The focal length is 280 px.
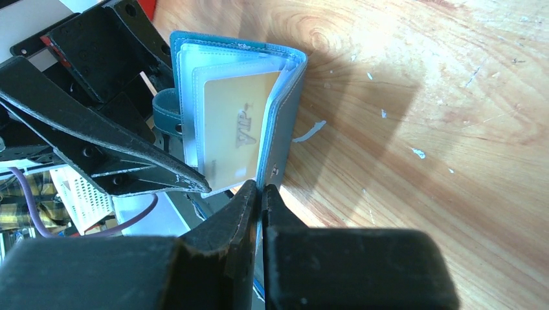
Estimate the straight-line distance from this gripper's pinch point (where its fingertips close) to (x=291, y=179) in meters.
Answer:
0.064

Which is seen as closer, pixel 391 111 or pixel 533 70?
pixel 533 70

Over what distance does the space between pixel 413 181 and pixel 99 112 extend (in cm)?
17.7

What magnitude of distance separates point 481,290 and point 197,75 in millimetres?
168

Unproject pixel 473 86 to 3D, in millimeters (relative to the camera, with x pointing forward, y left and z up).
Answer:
(112, -82, 28)

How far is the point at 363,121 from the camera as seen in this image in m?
0.154

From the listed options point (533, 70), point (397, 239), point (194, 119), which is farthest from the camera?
point (194, 119)

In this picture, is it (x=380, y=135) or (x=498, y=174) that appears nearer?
(x=498, y=174)

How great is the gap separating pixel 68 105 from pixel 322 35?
147 millimetres

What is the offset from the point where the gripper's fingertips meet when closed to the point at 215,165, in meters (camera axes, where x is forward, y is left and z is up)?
(0.024, 0.029, 0.010)

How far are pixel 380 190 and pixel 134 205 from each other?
62.7 centimetres

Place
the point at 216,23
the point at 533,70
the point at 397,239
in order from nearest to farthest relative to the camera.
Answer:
the point at 397,239 → the point at 533,70 → the point at 216,23

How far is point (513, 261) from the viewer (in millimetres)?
115

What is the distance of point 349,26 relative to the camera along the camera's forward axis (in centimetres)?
14.7

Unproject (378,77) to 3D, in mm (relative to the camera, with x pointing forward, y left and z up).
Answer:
(142, -55, 39)

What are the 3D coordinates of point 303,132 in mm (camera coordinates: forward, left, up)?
(190, -22, 15)

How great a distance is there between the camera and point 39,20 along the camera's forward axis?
151 millimetres

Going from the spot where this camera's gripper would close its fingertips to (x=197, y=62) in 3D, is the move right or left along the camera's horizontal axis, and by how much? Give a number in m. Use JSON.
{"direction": "left", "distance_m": 0.035}

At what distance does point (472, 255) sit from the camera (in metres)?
0.127

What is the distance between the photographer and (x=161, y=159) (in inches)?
6.42

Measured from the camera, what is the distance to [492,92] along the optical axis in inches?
4.26

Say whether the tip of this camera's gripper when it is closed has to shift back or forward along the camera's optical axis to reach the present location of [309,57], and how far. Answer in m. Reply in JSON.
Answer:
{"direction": "forward", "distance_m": 0.023}

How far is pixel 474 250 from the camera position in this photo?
0.126m

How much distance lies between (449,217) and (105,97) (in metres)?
0.206

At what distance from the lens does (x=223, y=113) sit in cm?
15.3

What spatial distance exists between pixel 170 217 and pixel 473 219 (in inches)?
16.71

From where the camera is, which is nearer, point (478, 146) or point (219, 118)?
point (478, 146)
